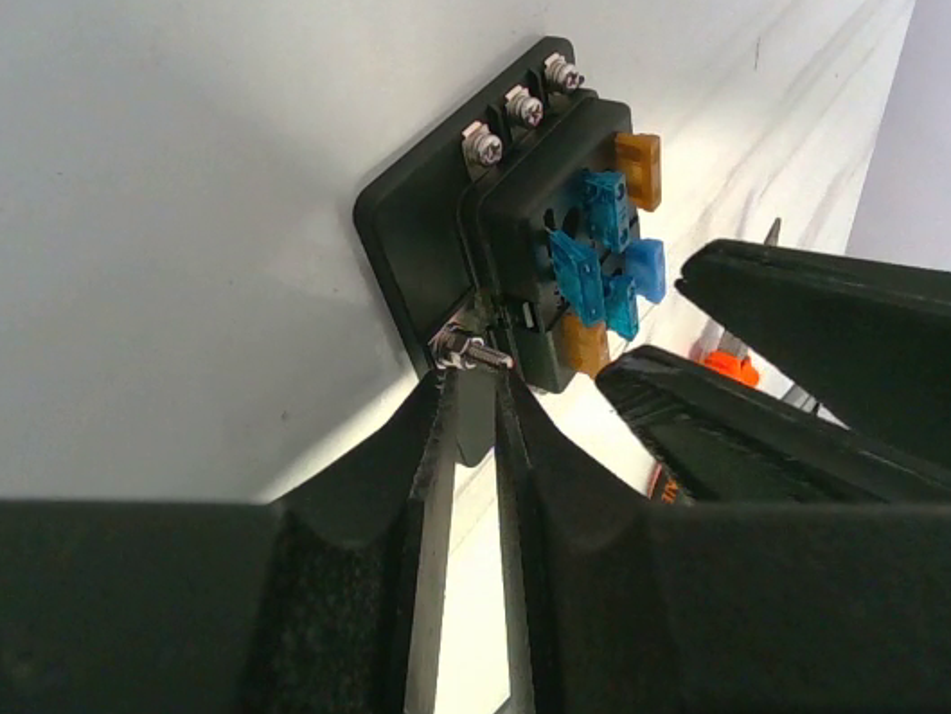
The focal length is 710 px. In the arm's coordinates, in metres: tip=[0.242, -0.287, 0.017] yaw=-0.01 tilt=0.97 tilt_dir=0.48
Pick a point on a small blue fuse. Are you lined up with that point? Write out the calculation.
Small blue fuse: pixel (615, 286)
Where the gripper would land, going straight down: (431, 369)
Offset right in the picture ≈ 0.038 m
Offset up in the picture ≈ 0.011 m
Picture right, in the arm's axes = (cos(yaw), sin(yaw)) = (cos(-0.01), sin(-0.01)) = (1.000, -0.010)
Picture up, in the arm's axes = (-sin(yaw), cos(yaw)) = (0.010, 1.000)
Move = offset right × picture right + offset up × picture up = 0.038 × (1.000, -0.010) + 0.011 × (0.010, 1.000) = (0.038, 0.011) m
Target = tip + move = (0.242, -0.287) + (0.038, 0.011) = (0.280, -0.276) m
Length of the move = √(0.038² + 0.011²) = 0.040 m
Lined up (within 0.02 m)? 0.040 ≥ 0.02, so no
